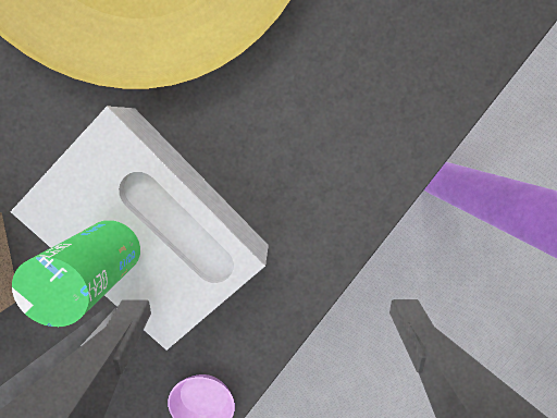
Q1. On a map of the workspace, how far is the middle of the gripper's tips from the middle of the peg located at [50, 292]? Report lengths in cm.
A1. About 11 centimeters

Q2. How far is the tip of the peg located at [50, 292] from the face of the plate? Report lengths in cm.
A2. About 6 centimeters

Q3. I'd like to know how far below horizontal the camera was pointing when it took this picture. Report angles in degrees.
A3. About 76°

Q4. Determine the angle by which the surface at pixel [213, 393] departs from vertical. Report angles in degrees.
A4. About 90°

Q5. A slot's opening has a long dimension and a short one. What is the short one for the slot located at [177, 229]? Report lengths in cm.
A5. About 3 centimeters

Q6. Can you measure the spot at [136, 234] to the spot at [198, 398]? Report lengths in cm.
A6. About 18 centimeters

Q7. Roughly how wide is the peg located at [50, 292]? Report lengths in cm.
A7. About 4 centimeters

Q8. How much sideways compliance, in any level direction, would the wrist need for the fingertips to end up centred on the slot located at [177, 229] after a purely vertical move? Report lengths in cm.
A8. About 7 centimeters

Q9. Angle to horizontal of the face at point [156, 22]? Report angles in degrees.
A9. About 15°

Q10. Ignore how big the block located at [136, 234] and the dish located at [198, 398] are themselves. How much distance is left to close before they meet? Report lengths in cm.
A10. About 5 centimeters

